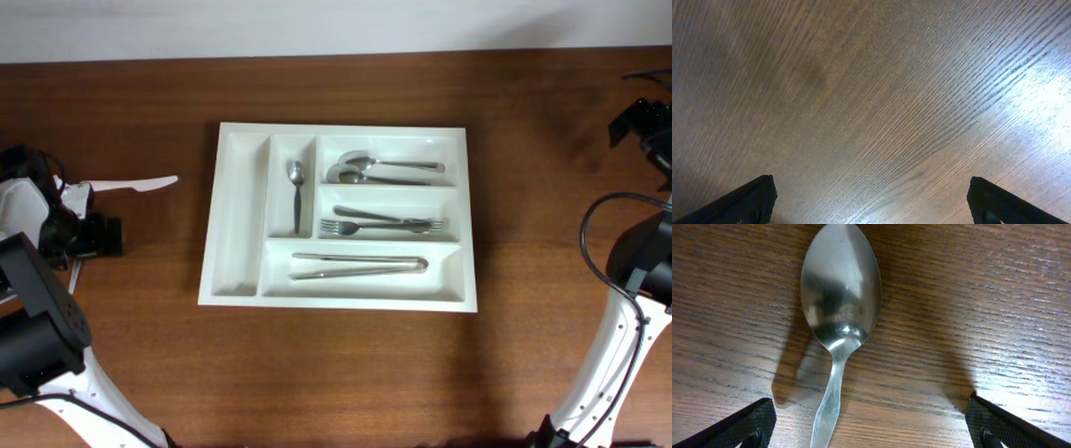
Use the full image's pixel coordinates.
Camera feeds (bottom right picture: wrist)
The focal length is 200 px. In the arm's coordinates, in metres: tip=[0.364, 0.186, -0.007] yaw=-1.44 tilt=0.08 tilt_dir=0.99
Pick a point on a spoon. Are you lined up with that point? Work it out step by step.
Spoon: pixel (840, 292)
Spot straight below the gripper: (870, 403)
Error right in the image ≈ -0.010 m
Error up in the image ≈ 0.055 m
Image right, in the arm's axes = (cos(yaw), sin(yaw)) = (cos(-1.44), sin(-1.44)) = (0.130, -0.991)
Image up, in the arm's axes = (-sin(yaw), cos(yaw)) = (0.991, 0.130)
Move = error right × image right + error up × image up = -0.010 × (0.130, -0.991) + 0.055 × (0.991, 0.130) = (0.053, 0.017) m
Goal = tip + move = (0.364, 0.186) + (0.053, 0.017) = (0.417, 0.203) m
Distance to move = √(0.053² + 0.017²) = 0.056 m
Lined up (within 0.02 m)? 0.056 ≥ 0.02, so no
